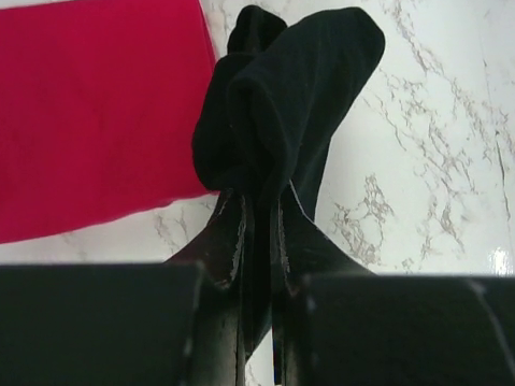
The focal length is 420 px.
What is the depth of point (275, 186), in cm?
12.8
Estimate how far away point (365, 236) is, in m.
0.441
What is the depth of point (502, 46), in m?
0.502
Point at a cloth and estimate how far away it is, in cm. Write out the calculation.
Location: (81, 94)
Edges: (69, 2), (109, 221)
Size in the image = √((109 - 69)² + (221 - 2)²) = 223 px
Actual size ≈ 21.8 cm
Distance from the camera = focal length × actual size / size in the image = 420 × 21.8 / 223 = 41.1 cm
